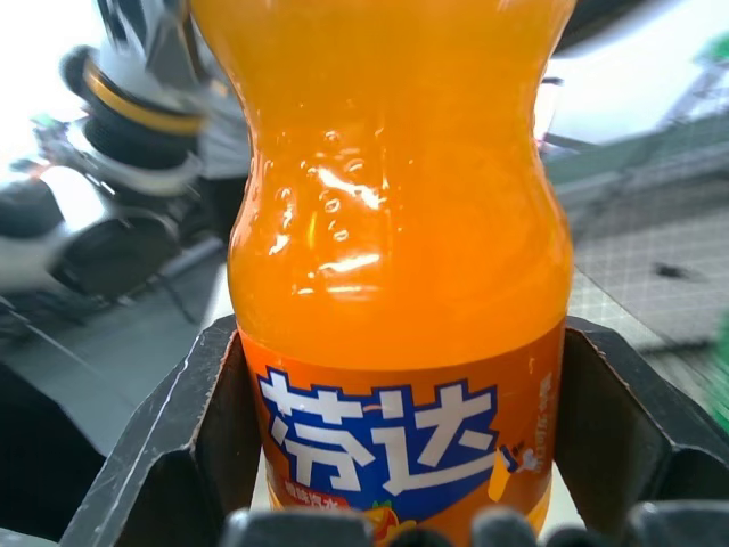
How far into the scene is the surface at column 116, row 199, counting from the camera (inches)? 9.7 inches
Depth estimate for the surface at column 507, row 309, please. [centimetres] 6.1 centimetres
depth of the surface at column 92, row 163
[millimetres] 234 millimetres
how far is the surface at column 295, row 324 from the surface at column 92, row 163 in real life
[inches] 8.9 inches
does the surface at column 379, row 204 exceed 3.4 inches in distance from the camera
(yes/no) no
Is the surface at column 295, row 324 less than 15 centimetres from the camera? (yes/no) yes
